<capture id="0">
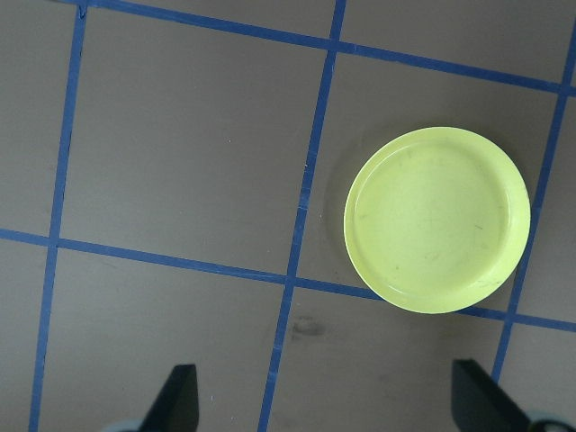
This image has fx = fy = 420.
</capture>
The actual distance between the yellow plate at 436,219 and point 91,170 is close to 13.6 inches.
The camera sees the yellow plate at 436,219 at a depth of 16.4 inches.
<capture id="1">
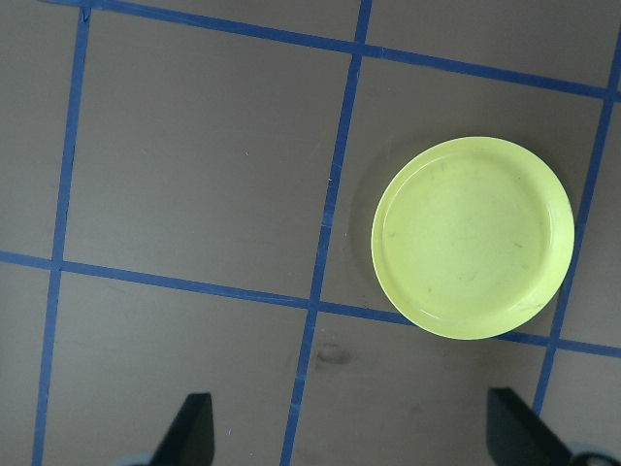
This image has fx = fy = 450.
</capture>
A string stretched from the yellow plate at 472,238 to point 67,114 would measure 15.0 inches.
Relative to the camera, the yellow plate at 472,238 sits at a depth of 16.3 inches.
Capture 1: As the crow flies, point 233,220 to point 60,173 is 6.3 inches.
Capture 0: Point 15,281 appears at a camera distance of 16.6 inches.
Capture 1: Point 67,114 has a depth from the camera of 15.6 inches.
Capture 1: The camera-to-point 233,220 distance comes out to 16.2 inches.
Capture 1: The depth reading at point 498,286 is 16.5 inches.
